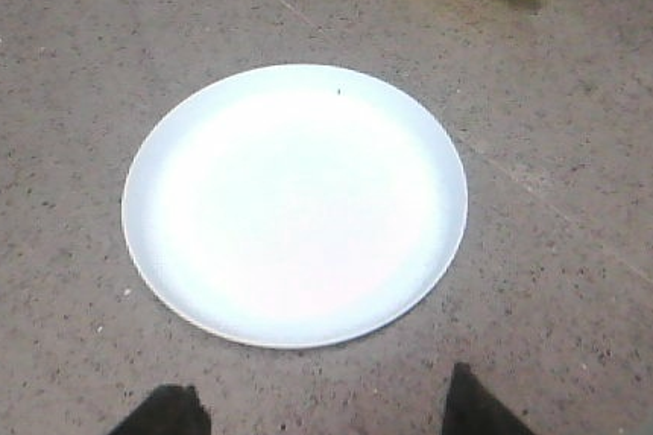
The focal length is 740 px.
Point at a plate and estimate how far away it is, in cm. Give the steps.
Position in the image: (295, 201)
Edges: (122, 206), (466, 206)
Size in pixels = 466 - 122 = 344 px
Actual size ≈ 18.2 cm
Depth = focal length · actual size / size in pixels = 740 · 18.2 / 344 = 39.2 cm
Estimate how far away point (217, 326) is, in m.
0.364
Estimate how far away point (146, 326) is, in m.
0.382
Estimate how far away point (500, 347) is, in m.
0.371
